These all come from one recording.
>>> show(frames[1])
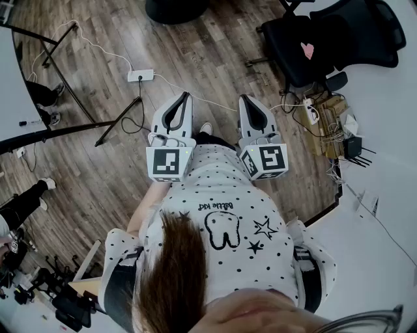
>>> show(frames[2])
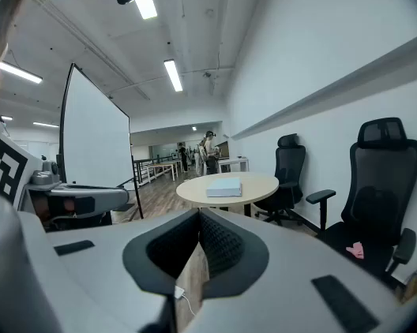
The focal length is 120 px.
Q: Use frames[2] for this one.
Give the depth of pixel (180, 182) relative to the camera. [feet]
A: ~15 ft
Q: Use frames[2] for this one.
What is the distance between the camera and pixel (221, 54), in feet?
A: ~6 ft
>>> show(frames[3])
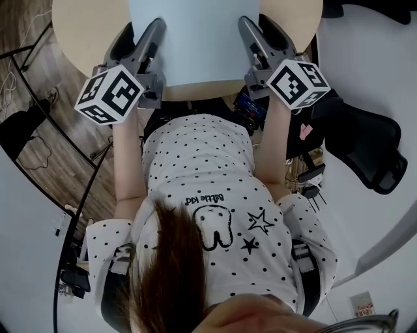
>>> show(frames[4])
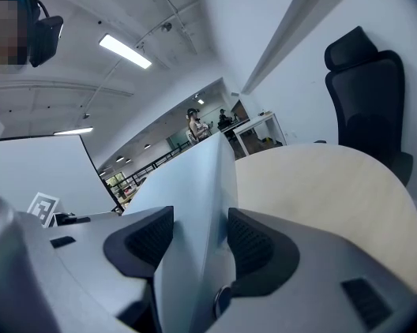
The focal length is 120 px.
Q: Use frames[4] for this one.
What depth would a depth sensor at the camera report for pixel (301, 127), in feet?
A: ~4 ft
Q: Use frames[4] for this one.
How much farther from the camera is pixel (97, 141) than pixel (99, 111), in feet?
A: ~3 ft
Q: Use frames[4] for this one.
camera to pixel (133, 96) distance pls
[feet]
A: ~10 ft
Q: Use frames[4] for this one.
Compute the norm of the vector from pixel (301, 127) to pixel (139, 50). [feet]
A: ~10 ft
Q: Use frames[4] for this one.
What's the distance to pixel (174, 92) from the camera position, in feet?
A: ~10 ft
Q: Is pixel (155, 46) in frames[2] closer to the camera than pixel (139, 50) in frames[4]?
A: no
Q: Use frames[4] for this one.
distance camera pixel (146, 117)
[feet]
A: ~11 ft
